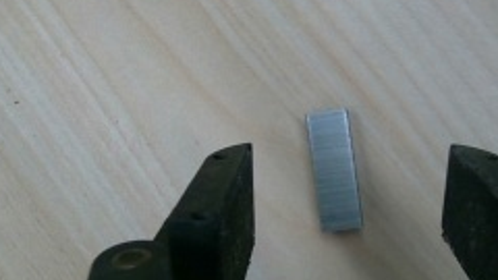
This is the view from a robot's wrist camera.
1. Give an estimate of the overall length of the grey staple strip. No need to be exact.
4cm
